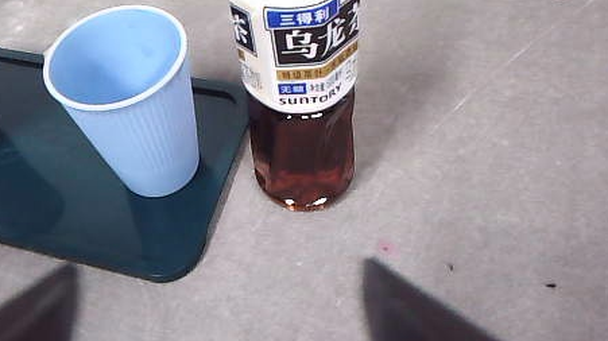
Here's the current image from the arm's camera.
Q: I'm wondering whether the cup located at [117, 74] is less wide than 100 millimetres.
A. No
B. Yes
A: B
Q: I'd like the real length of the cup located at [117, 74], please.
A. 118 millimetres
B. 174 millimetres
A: A
